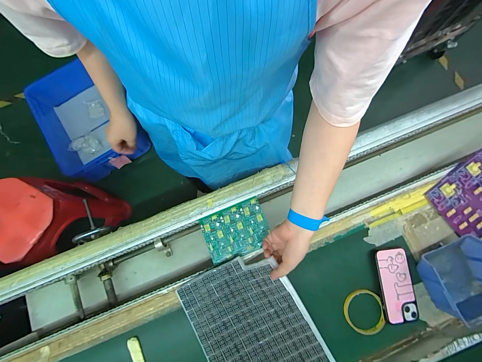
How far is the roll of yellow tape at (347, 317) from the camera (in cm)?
47.5
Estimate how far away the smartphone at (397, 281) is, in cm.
47.9
